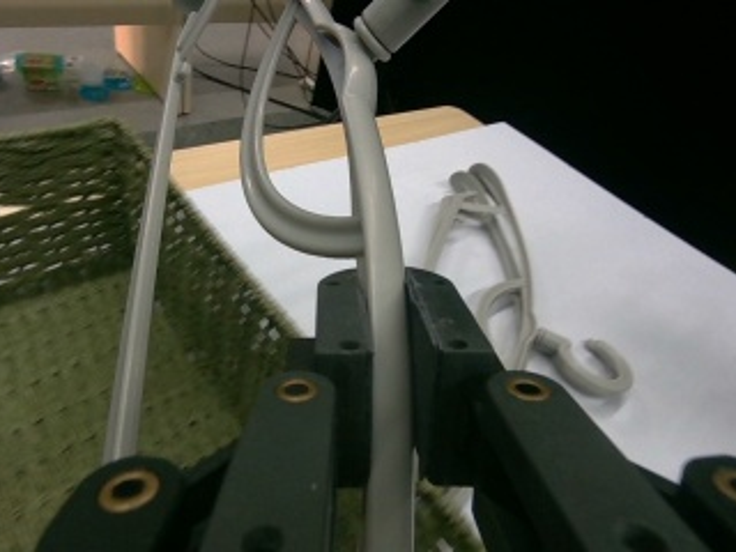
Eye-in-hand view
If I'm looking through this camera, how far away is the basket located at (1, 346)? 302 millimeters
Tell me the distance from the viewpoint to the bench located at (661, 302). 545 millimeters
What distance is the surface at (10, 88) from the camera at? 1572 millimeters
